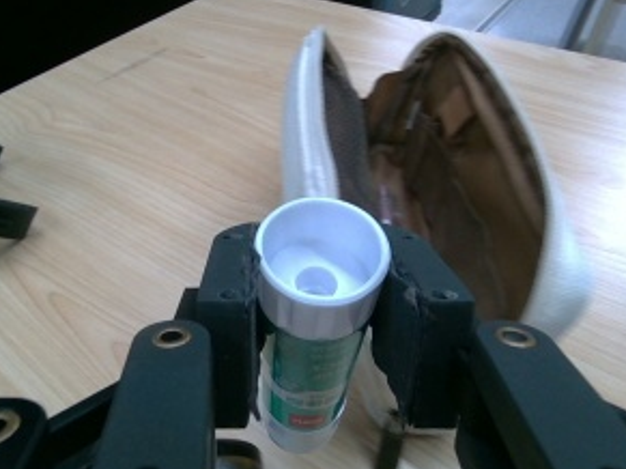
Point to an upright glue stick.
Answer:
(321,297)

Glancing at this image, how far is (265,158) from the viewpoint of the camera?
357 millimetres

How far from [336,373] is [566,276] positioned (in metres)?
0.087

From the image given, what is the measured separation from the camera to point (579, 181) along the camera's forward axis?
0.335m

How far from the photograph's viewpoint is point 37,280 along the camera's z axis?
0.905 ft

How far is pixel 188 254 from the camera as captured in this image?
290 mm

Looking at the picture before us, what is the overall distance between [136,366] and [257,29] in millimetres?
527

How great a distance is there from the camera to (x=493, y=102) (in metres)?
0.218

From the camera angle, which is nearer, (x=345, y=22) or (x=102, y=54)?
(x=102, y=54)

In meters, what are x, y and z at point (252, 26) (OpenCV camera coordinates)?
(-0.069, -0.237, 0.527)

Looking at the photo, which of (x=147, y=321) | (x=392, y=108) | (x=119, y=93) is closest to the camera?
(x=147, y=321)

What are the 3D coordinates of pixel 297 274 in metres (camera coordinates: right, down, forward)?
(-0.003, 0.009, 0.102)

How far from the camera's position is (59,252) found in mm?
291

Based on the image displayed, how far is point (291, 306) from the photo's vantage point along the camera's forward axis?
3.38 inches

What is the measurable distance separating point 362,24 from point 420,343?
1.692ft

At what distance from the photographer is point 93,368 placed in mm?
235

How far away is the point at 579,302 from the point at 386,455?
104 mm

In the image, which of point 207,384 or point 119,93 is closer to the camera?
point 207,384
